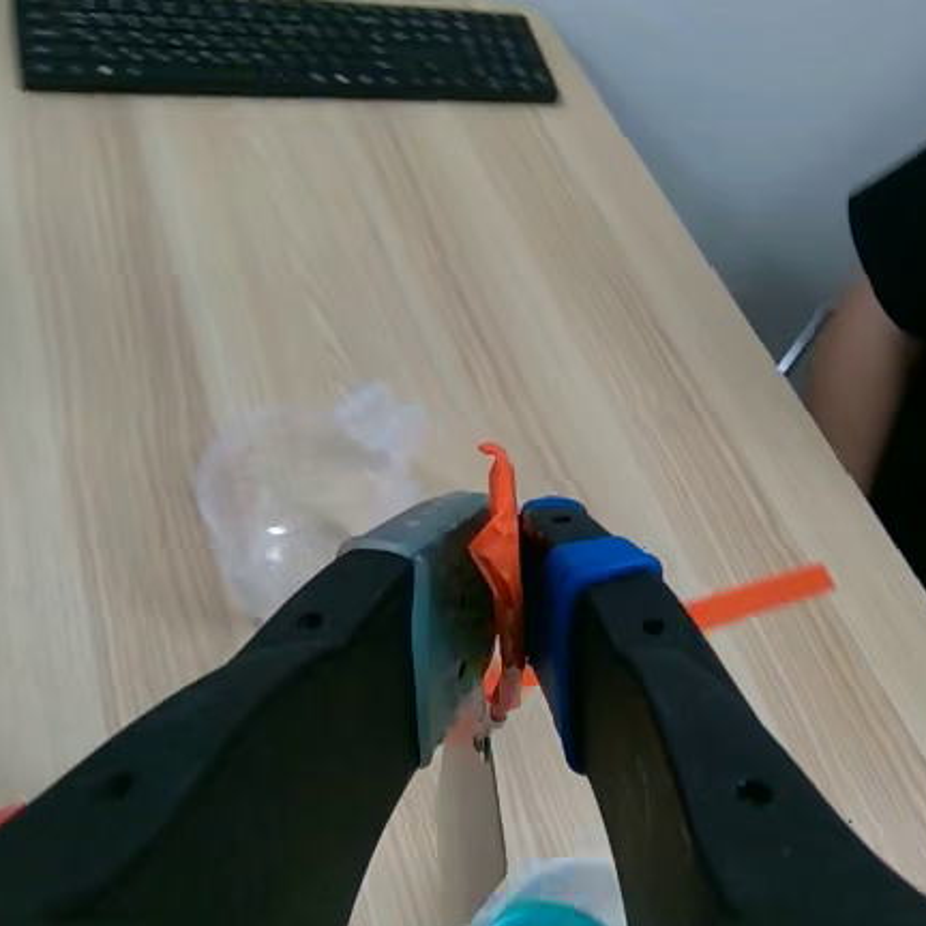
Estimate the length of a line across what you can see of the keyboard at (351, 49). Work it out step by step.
Physical span ≈ 41.2 cm
Opposite edges: (17, 42), (542, 54)
Span in the image = sqrt((542 - 17)^2 + (54 - 42)^2) = 525 px
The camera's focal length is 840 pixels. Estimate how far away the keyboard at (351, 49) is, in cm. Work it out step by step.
Depth = focal length * physical span / span in the image = 840 * 41.2 / 525 = 65.9 cm
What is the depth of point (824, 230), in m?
0.915
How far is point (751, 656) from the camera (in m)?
0.497
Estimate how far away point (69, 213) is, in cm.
54.1
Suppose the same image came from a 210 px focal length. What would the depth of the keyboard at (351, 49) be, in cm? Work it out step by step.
Depth = focal length * physical span / span in the image = 210 * 41.2 / 525 = 16.5 cm
